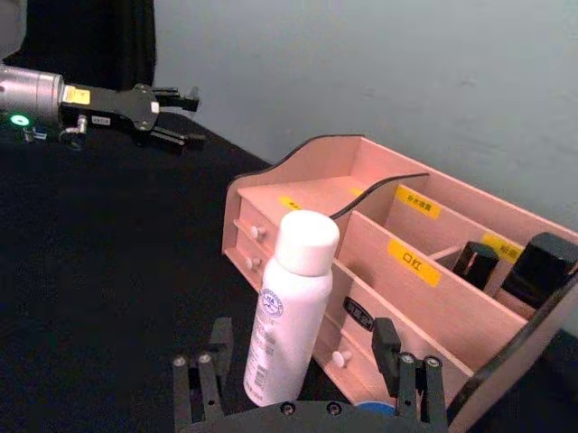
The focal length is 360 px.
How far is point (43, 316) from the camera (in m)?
0.30
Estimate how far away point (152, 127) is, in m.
0.39
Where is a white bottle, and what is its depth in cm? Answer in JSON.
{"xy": [298, 277], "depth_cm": 20.3}
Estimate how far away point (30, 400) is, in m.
0.24
